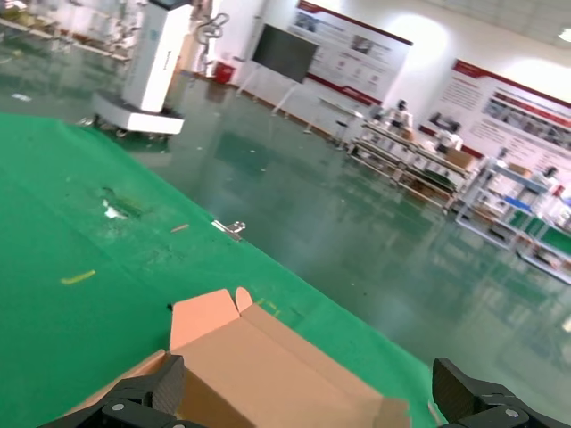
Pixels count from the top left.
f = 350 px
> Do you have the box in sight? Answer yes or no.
yes
